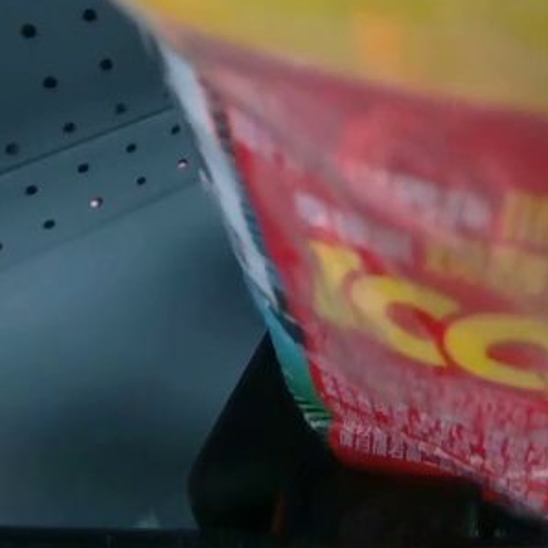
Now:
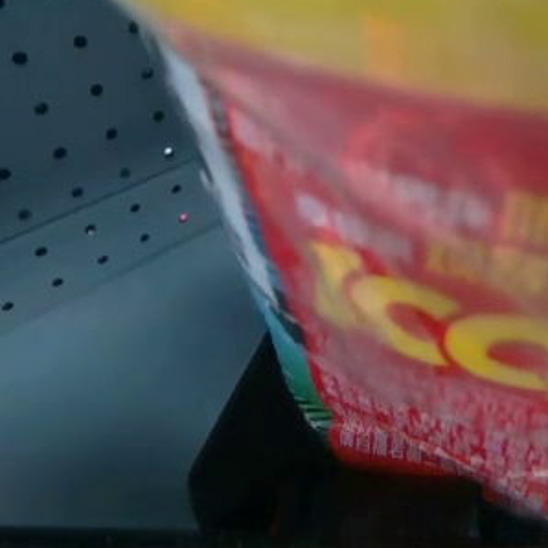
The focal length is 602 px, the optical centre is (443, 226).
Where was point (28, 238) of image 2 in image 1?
[16, 174]
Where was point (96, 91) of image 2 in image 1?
[89, 16]
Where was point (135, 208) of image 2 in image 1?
[131, 148]
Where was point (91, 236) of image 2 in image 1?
[84, 176]
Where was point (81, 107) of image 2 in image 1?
[73, 33]
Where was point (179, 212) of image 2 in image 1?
[177, 156]
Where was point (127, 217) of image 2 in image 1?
[123, 158]
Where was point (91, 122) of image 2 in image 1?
[83, 51]
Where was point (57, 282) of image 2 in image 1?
[49, 224]
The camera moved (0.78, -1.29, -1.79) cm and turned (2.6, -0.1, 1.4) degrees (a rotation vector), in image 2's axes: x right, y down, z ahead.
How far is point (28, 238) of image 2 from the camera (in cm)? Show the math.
Same point in image 1: (16, 174)
Lens distortion: too large to triangulate
Depth by eye ≈ 30.4 cm
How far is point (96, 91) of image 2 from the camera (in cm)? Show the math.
Same point in image 1: (89, 16)
Lens distortion: small
Without the rotation = (89, 16) rotated by (-2.6, 0.1, -1.4) degrees = (91, 55)
Disparity in y = 55 - 91 = -36 px
Pixels from centre = 55 - 226 = -171 px
Depth = (focal length × move down - pixels from centre × move ahead) / disparity = (602 × (-1.29) - (-171) × (-1.79)) / (-36) = (-776.58 - 306.09) / (-36) = -1082.67 / (-36) = 30.1 cm
